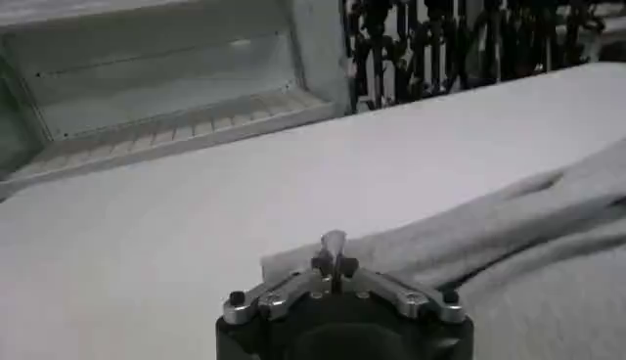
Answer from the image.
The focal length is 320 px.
Prompt: Depth-wise, point (x=93, y=216) or point (x=307, y=242): which comes first?
(1) point (x=307, y=242) (2) point (x=93, y=216)
Response: 1

Prompt: how far point (x=228, y=67) from point (x=546, y=33)
(1) 827 mm (2) 531 mm (3) 1287 mm (4) 341 mm
Response: 3

Prompt: does the camera sit more than 500 mm from point (x=473, y=91)
(1) Yes (2) No
Response: 1

